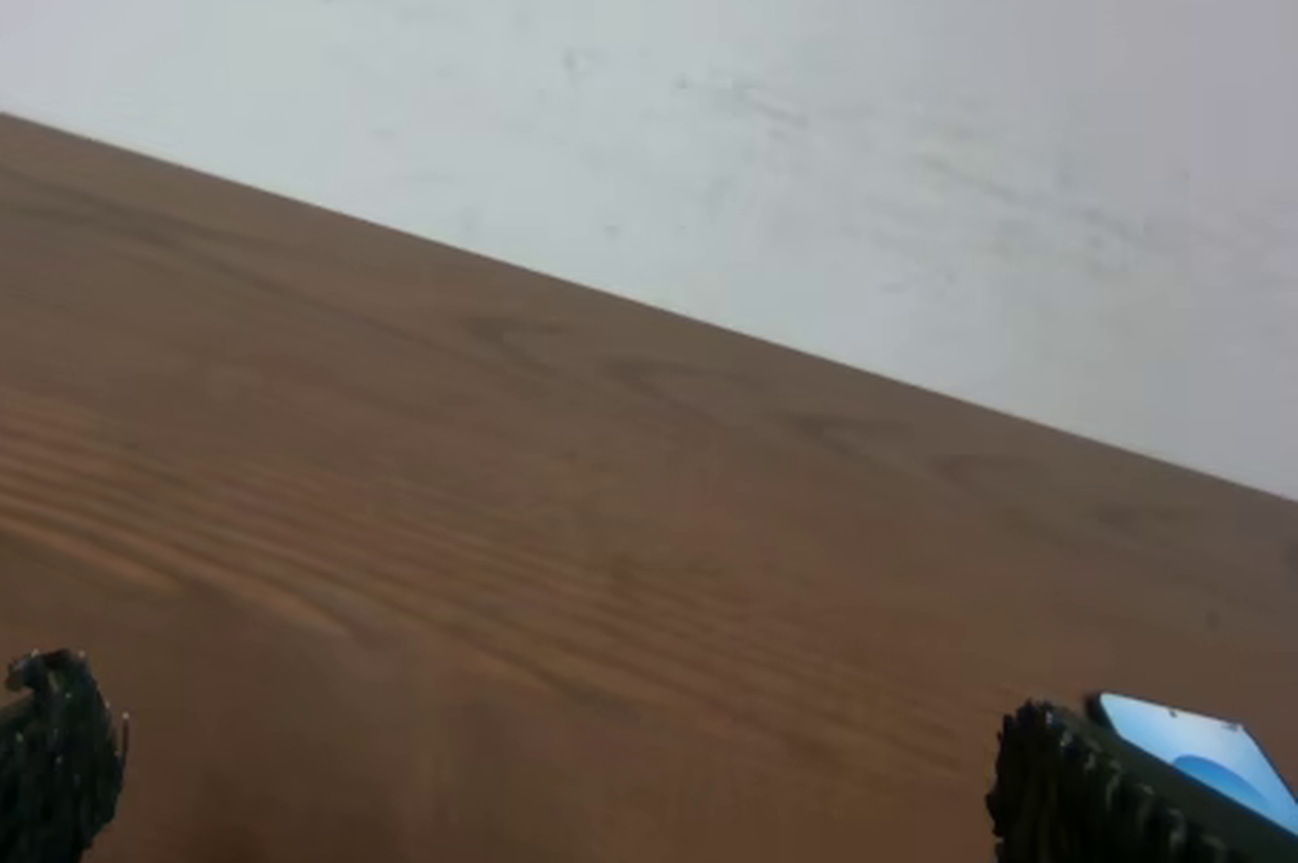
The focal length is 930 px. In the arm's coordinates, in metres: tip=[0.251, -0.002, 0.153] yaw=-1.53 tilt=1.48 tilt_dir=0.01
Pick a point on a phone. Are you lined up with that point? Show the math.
Phone: pixel (1199, 744)
Going straight down, the gripper lands: below the image
Offset right in the image ≈ 0.323 m
Offset up in the image ≈ 0.192 m
Image right, in the arm's axes = (cos(yaw), sin(yaw)) = (cos(-1.53), sin(-1.53)) = (0.041, -0.999)
Image up, in the arm's axes = (-sin(yaw), cos(yaw)) = (0.999, 0.041)
Move = offset right × image right + offset up × image up = 0.323 × (0.041, -0.999) + 0.192 × (0.999, 0.041) = (0.205, -0.315) m
Goal = tip + move = (0.251, -0.002) + (0.205, -0.315) = (0.456, -0.317) m
Distance to move = √(0.205² + (-0.315)²) = 0.376 m
Lined up (within 0.02 m)? 0.376 ≥ 0.02, so no
